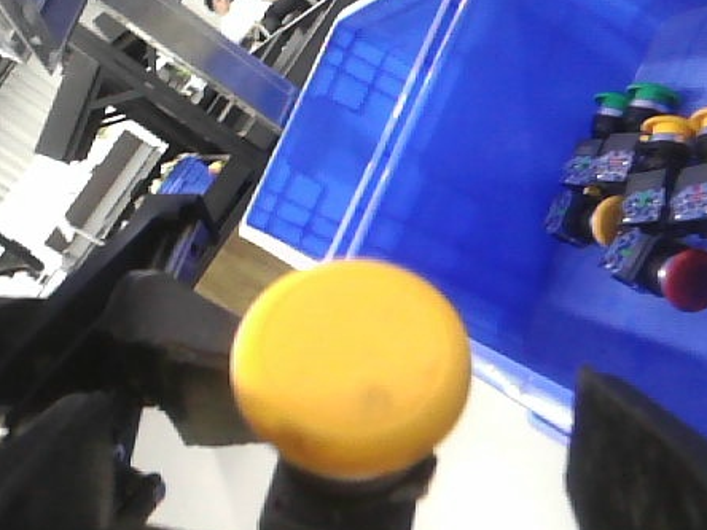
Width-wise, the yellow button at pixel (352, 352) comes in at 3.7 centimeters.
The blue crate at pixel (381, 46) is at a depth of 102.6 centimeters.
